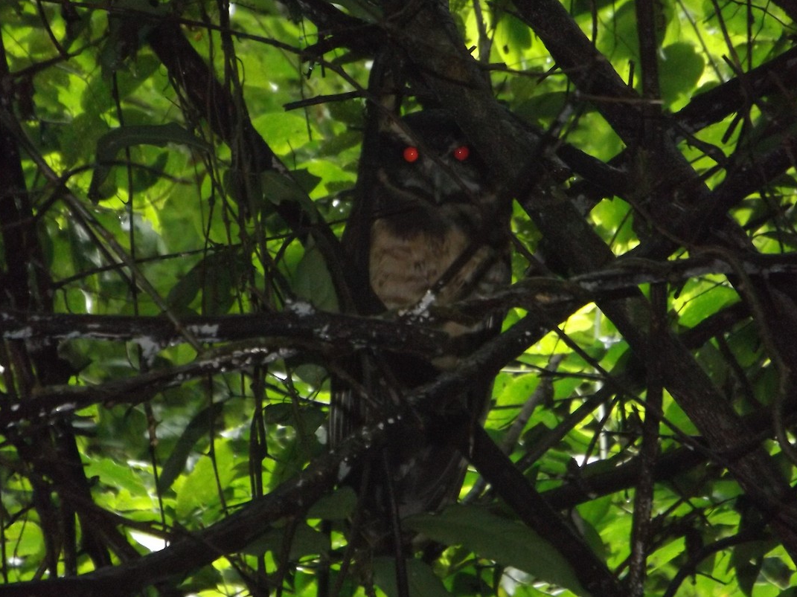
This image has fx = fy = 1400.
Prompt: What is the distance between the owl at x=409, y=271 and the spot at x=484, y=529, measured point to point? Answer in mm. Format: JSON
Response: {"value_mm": 577}

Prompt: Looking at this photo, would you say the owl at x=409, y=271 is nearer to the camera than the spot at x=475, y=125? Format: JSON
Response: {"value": false}

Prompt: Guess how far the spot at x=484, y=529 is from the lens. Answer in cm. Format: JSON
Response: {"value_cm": 106.4}

